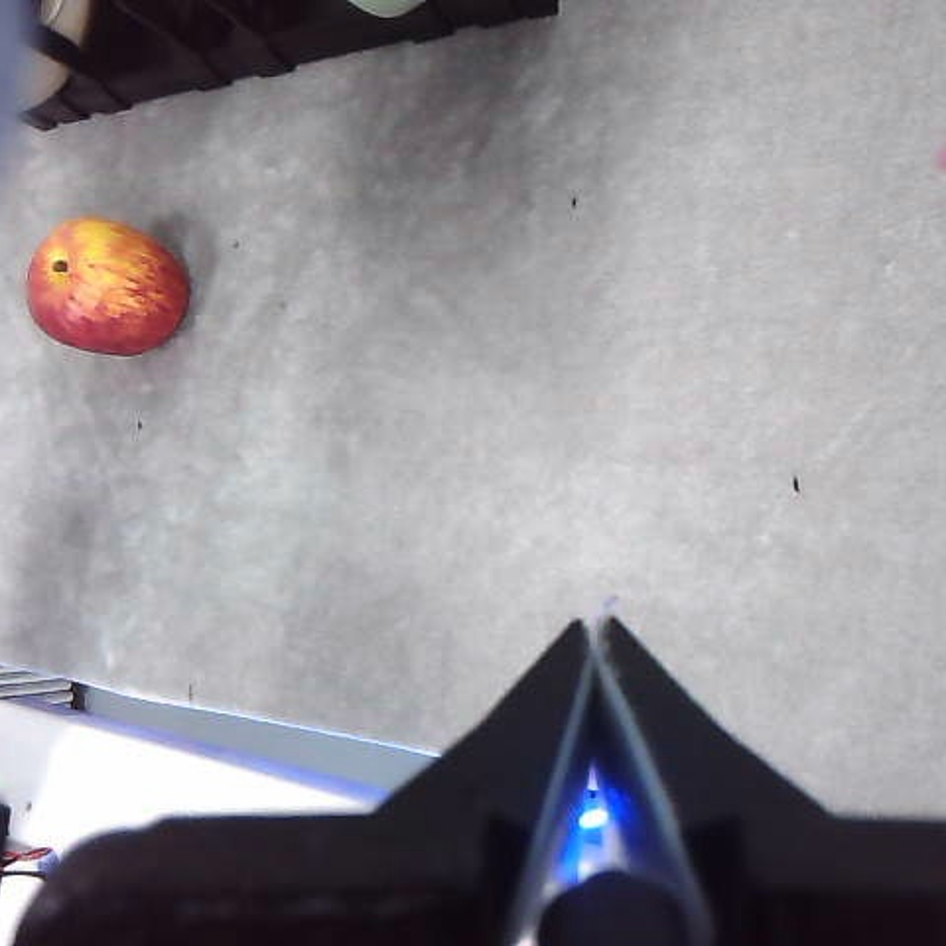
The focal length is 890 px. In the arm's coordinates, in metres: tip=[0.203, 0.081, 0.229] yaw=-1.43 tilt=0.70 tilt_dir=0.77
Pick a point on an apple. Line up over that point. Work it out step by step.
Apple: pixel (109, 290)
Spot straight below the gripper: (861, 638)
Error right in the picture ≈ -0.365 m
Error up in the picture ≈ 0.172 m
Picture right, in the arm's axes = (cos(yaw), sin(yaw)) = (cos(-1.43), sin(-1.43)) = (0.140, -0.990)
Picture up, in the arm's axes = (-sin(yaw), cos(yaw)) = (0.990, 0.140)
Move = error right * picture right + error up * picture up = -0.365 * (0.140, -0.990) + 0.172 * (0.990, 0.140) = (0.119, 0.385) m
Target = tip + move = (0.203, 0.081) + (0.119, 0.385) = (0.322, 0.466) m
Distance to move = sqrt(0.119^2 + 0.385^2) = 0.403 m
Already lined up (within 0.02 m)? 0.403 >= 0.02, so no
